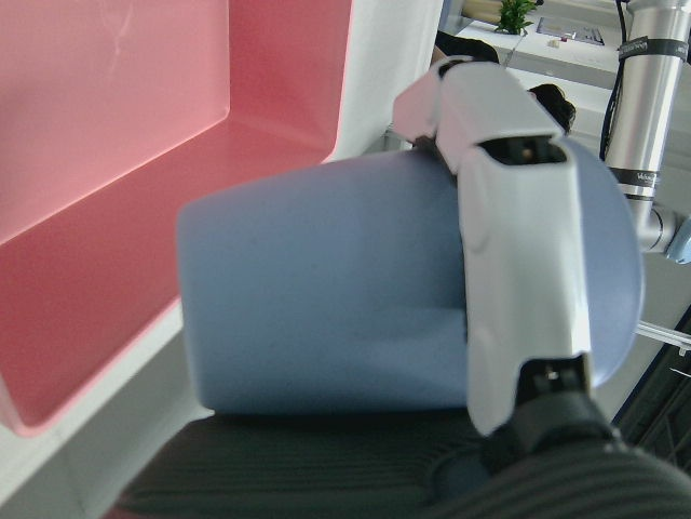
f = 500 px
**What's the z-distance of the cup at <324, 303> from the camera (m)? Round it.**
0.11 metres

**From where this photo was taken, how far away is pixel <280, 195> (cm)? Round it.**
12 centimetres

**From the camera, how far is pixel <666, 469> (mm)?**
81 millimetres

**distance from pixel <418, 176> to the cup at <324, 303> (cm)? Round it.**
4 centimetres

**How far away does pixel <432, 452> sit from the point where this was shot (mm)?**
109 millimetres

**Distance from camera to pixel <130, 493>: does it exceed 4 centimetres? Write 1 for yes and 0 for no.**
1

